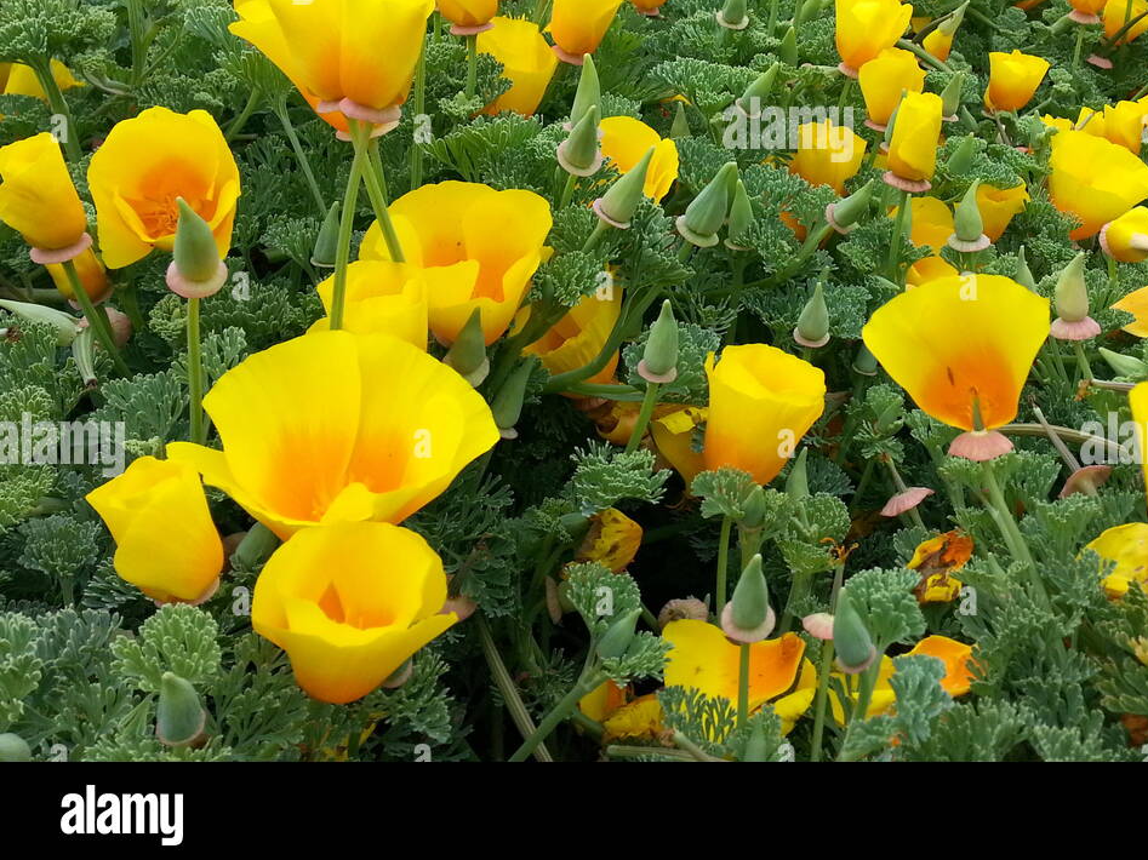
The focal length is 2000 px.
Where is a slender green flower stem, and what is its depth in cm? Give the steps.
Pixel: (194, 372)
Edges: (190, 297), (199, 445)
Size in the image = √((199 - 190)² + (445 - 297)²) = 148 px
Physical size ≈ 3.3 cm
Depth = focal length · physical size / size in the image = 2000 · 3.3 / 148 = 44.6 cm
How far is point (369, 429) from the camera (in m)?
0.405
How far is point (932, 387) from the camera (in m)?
0.457
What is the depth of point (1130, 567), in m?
0.445
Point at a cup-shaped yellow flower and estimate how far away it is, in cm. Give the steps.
Pixel: (340, 431)
Edges: (169, 447), (490, 416)
Size in the image = √((490 - 169)² + (447 - 416)²) = 322 px
Physical size ≈ 6.4 cm
Depth = focal length · physical size / size in the image = 2000 · 6.4 / 322 = 39.8 cm
